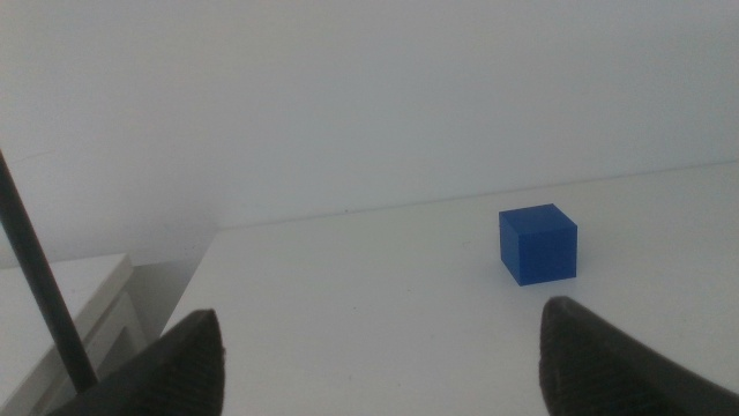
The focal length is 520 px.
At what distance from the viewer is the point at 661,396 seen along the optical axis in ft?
0.247

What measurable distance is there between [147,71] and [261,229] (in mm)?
213

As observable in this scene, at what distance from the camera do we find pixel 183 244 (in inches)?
25.12

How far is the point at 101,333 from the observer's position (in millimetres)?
523

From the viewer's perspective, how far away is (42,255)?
1.258 feet

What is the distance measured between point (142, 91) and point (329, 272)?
28.5cm

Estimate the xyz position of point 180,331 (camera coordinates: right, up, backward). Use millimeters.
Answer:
(-37, -24, -104)

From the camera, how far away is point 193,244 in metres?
0.639

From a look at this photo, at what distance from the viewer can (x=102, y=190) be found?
0.608 m

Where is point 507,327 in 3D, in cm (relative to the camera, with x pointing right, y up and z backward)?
(10.5, -9.0, -39.5)

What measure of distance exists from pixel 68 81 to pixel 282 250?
0.949ft

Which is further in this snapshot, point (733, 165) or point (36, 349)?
point (733, 165)

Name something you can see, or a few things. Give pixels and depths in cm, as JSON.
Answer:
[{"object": "thin dark rod", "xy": [42, 277], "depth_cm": 38.3}, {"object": "blue cube", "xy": [539, 244], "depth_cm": 42.4}]

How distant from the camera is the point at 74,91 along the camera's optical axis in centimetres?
56.4

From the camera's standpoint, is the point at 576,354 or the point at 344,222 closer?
the point at 576,354

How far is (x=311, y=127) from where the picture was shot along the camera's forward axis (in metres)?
0.589

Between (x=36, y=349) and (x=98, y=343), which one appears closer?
(x=36, y=349)

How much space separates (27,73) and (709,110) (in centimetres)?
75.5
